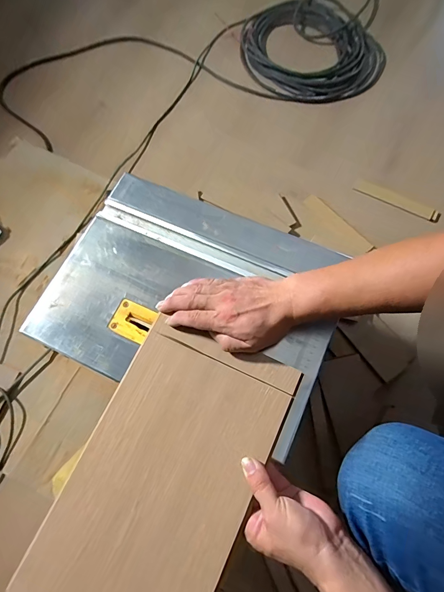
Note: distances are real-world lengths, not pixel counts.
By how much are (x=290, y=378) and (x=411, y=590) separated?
0.235 m

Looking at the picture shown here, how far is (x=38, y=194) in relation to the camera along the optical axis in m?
0.897

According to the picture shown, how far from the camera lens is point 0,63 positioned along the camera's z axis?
52.29 inches

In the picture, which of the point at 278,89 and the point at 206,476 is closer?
the point at 206,476

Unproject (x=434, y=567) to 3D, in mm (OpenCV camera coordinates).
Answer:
(195, 249, 299)

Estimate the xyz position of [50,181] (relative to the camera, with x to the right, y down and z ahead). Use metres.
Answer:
(-0.462, -0.307, 0.902)

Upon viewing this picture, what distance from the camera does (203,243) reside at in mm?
502

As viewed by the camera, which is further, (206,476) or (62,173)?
(62,173)

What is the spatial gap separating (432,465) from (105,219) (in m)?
0.520

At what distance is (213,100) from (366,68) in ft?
1.572

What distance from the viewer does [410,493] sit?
308mm

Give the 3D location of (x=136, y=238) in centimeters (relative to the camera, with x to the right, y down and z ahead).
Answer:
(-13.0, -8.7, 50.9)

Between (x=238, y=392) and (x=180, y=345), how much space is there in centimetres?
9.7

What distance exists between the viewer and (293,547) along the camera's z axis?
0.322m

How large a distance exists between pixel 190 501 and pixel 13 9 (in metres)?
1.655

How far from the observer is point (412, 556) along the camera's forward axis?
1.011ft

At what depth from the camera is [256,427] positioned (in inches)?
15.86

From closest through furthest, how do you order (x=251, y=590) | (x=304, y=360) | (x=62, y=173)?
1. (x=304, y=360)
2. (x=251, y=590)
3. (x=62, y=173)

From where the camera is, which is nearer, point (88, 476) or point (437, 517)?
point (437, 517)

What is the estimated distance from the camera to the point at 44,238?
855 millimetres

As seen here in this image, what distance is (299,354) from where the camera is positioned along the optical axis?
0.439 metres

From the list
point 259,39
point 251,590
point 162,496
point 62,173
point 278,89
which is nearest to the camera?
point 162,496

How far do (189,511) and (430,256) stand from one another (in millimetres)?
379
